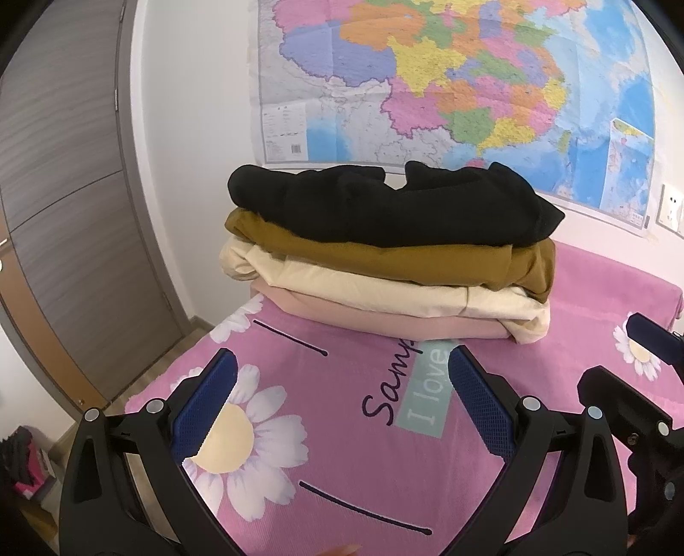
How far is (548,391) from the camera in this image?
0.21 metres

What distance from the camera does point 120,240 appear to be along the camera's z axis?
2.654ft

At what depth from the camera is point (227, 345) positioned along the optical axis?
30.4 centimetres

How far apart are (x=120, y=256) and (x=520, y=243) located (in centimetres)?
128.7

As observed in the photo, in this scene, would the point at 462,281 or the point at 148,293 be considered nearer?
the point at 462,281

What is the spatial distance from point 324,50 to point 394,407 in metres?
0.62

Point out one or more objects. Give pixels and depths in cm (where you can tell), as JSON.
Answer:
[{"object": "wall socket", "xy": [671, 210]}, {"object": "black garment", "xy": [385, 210], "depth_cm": 24.4}, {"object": "pink bed sheet", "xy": [351, 432], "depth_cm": 21.4}, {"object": "large coloured map", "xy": [449, 81], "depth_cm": 34.4}]

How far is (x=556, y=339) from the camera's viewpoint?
0.28 meters

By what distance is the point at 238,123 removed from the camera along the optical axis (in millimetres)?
565

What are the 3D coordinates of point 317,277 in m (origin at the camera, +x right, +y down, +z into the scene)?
(-0.032, -0.001, 0.326)

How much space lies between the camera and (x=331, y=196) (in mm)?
265

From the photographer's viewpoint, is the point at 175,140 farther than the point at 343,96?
Yes

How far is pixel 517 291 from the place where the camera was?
266 millimetres

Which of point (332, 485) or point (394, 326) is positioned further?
point (394, 326)

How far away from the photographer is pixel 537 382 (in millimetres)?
228

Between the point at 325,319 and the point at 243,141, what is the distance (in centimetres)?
53.8

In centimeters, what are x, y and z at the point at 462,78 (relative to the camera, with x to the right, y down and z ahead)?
(20.7, -34.8, 33.0)

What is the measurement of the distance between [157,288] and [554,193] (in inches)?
57.79
